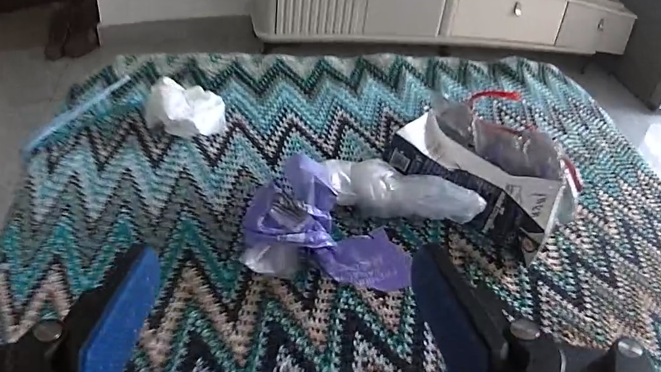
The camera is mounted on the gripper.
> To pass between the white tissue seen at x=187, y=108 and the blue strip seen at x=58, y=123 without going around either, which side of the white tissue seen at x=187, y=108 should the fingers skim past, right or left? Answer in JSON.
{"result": "left"}
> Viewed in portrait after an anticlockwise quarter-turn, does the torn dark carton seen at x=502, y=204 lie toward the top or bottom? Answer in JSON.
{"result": "top"}
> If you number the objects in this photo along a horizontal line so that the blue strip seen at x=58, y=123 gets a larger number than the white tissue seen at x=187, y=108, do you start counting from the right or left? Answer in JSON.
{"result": "right"}
